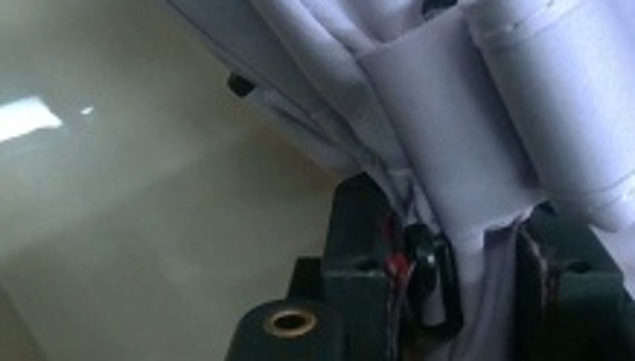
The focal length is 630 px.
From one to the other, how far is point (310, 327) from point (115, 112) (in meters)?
0.123

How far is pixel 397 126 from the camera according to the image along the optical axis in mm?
80

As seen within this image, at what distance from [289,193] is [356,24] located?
106mm

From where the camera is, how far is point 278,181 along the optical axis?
0.182m

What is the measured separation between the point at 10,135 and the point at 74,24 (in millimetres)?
34

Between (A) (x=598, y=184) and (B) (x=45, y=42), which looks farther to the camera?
(B) (x=45, y=42)

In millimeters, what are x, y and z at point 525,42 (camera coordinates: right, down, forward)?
(23, -15, 68)

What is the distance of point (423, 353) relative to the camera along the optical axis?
0.090 meters

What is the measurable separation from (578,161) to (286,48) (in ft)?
0.128

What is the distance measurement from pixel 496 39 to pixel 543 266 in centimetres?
2.8

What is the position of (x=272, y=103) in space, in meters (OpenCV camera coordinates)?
(-0.006, -0.011, 0.094)

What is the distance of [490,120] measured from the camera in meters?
0.077

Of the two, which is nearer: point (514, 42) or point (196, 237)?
point (514, 42)

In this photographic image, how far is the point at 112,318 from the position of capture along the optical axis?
166mm

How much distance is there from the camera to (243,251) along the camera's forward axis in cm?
17.6

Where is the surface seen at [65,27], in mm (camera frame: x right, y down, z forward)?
(-67, -41, 179)

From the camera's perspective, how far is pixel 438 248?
0.085 m

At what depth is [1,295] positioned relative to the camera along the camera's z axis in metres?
0.161

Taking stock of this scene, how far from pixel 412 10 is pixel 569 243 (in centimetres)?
3.5

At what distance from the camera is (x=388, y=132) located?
0.083 metres

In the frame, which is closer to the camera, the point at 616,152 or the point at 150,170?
the point at 616,152
